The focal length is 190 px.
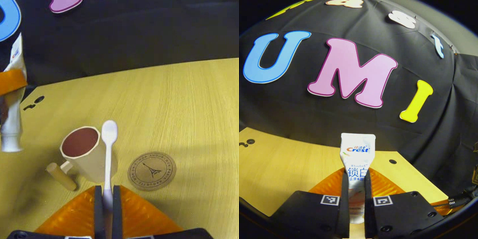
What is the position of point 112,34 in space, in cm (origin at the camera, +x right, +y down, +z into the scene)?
(-1.8, -30.0, 51.7)

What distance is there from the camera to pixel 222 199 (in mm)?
217

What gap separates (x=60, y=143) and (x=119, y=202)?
1.274ft

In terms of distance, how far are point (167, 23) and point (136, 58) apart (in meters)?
0.180

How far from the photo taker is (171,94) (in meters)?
0.462

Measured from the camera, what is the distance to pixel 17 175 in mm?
418

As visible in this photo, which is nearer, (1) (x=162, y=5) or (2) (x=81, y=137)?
(2) (x=81, y=137)

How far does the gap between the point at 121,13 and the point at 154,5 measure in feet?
0.331

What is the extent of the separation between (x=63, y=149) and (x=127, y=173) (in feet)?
0.410

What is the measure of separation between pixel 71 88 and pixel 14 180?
434mm

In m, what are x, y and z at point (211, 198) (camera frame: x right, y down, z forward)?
(0.141, 0.134, 0.227)

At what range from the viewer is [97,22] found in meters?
0.484

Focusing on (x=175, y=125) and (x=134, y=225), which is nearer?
(x=134, y=225)

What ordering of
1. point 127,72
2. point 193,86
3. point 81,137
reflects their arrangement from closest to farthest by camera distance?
point 81,137 < point 193,86 < point 127,72

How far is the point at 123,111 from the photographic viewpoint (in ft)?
1.570

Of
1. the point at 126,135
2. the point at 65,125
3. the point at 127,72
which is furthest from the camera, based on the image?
the point at 127,72

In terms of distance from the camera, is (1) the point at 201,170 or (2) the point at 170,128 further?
(2) the point at 170,128

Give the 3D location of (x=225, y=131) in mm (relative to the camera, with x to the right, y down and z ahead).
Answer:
(204, 29, 310)

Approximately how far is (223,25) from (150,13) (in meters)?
0.222

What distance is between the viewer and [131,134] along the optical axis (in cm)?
40.1

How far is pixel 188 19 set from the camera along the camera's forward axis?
421 millimetres

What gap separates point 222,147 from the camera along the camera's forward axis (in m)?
0.288

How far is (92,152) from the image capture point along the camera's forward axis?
0.271 meters
